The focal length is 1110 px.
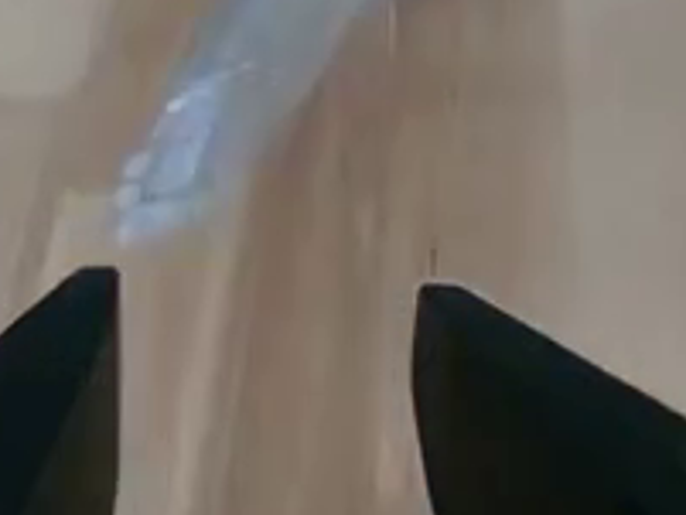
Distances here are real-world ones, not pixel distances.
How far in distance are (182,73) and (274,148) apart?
0.134ft

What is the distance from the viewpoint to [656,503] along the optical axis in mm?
71

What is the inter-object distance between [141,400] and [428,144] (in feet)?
0.307

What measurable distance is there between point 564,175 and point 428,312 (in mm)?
168

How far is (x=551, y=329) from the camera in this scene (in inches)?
9.76

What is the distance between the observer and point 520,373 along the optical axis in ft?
0.291

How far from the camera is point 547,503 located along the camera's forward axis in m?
0.083

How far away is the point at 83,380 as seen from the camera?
8.0 centimetres

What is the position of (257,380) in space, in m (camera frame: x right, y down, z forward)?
(-0.020, 0.027, 0.252)

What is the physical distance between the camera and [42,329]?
0.089 metres

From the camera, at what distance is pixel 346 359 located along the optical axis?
0.252m

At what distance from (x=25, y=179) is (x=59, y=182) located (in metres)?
0.011

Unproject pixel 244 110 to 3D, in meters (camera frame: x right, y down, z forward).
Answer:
(-0.027, -0.039, 0.295)

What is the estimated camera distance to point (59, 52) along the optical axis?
31.9 cm

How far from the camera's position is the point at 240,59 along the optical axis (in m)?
0.304

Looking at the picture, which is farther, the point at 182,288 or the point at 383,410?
the point at 182,288

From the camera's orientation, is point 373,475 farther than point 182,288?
No

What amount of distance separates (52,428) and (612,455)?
3.6 centimetres

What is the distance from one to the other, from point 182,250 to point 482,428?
7.45 inches

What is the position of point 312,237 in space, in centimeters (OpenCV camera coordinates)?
(-0.8, -0.5, 27.0)
